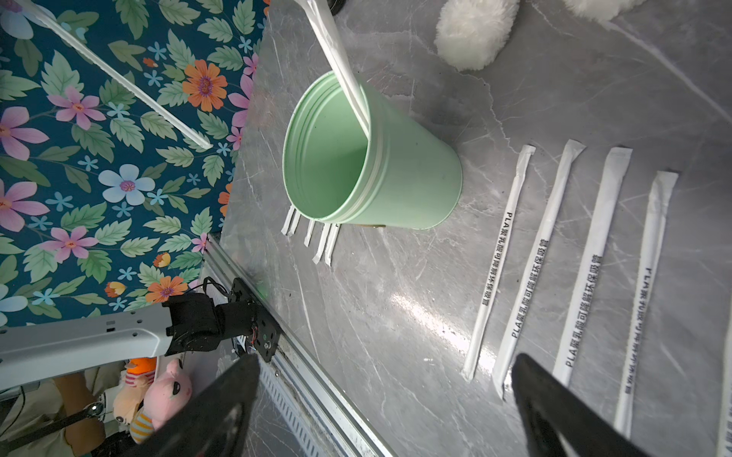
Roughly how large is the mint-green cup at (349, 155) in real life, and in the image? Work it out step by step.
Actual span ≈ 18.2 cm
Edges: (286, 133), (459, 194)
Span in the image = √((459 − 286)² + (194 − 133)²) = 183 px
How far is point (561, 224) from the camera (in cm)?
22.7
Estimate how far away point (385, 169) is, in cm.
17.9
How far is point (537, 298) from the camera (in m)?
0.235
